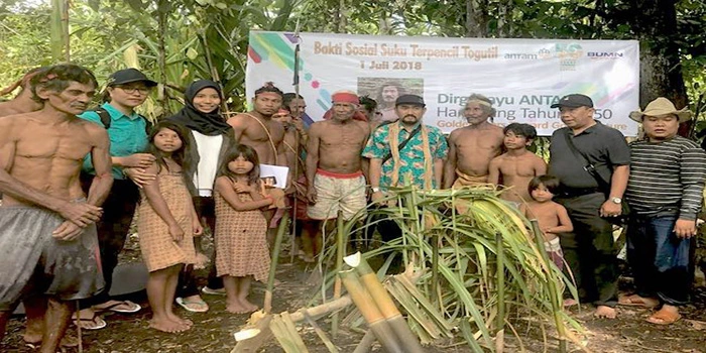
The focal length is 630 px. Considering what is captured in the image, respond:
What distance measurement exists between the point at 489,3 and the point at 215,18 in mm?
2855

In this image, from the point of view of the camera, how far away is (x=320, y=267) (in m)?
3.09

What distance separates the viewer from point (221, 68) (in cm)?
638

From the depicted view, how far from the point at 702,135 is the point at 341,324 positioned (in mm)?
3493

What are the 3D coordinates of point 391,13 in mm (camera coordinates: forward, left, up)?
(7695, -477, 2001)

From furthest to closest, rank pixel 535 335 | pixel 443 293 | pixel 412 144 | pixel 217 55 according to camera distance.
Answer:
pixel 217 55 → pixel 412 144 → pixel 535 335 → pixel 443 293

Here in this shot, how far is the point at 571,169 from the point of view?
432cm

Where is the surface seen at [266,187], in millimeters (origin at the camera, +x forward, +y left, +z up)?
(4328, 596, -73)

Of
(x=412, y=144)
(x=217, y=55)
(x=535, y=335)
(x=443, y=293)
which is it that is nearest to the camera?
(x=443, y=293)

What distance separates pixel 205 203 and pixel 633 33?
4.16 meters

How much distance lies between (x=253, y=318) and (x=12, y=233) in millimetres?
1599

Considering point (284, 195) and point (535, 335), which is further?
point (284, 195)

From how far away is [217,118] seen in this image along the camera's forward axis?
420 cm

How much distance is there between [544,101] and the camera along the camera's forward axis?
18.0 feet

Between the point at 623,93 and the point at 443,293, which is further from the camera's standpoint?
the point at 623,93

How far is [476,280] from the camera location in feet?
10.4

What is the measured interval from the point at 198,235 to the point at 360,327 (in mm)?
1478

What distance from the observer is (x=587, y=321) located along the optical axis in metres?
4.12

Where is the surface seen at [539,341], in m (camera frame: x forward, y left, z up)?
(3.59, -1.07, -0.95)

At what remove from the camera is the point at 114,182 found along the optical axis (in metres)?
3.91

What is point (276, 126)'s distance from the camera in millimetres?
4824

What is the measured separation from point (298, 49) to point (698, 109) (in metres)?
3.43

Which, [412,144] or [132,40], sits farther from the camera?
[132,40]
